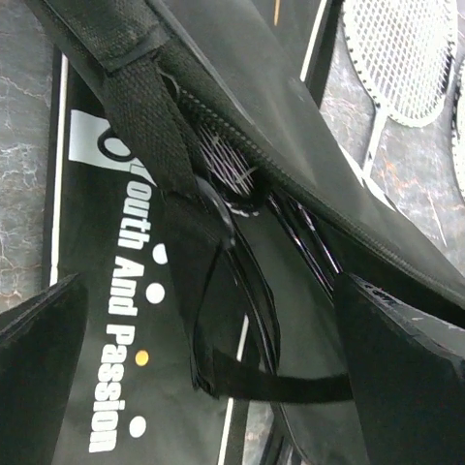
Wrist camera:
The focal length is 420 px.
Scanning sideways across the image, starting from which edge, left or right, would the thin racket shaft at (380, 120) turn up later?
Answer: left
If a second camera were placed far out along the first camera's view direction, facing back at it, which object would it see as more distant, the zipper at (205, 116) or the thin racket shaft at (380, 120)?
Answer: the zipper
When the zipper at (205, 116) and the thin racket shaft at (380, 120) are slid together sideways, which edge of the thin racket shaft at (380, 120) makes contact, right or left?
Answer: left
